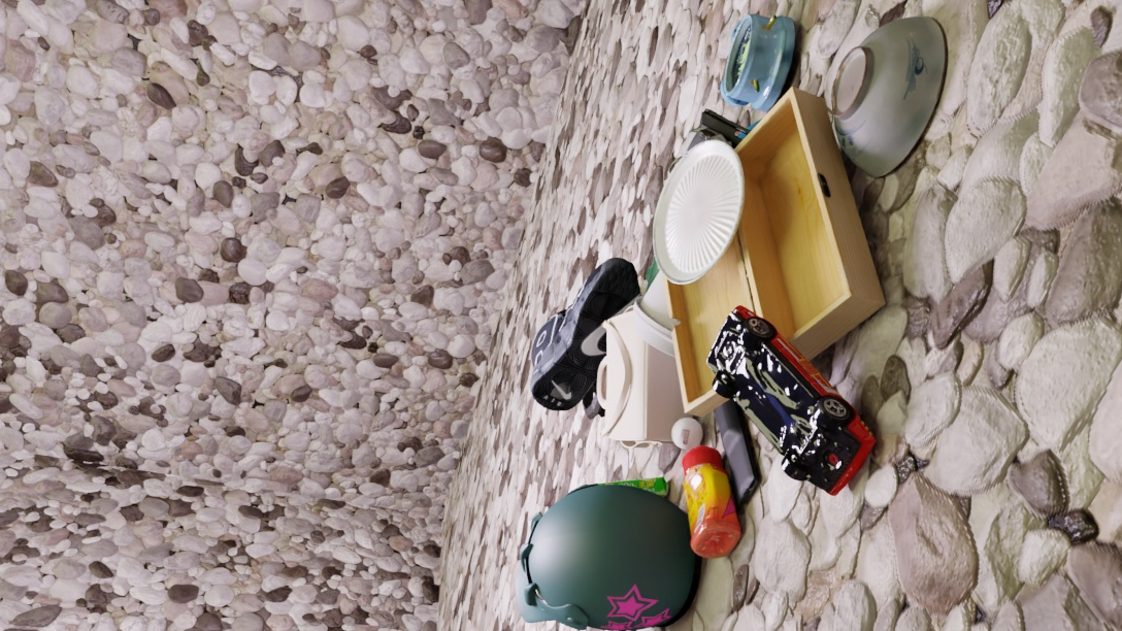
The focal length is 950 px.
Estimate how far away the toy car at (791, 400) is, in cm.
86.2
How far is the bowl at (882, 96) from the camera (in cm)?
88.1
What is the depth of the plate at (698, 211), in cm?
101.0
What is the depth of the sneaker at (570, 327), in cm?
143.3
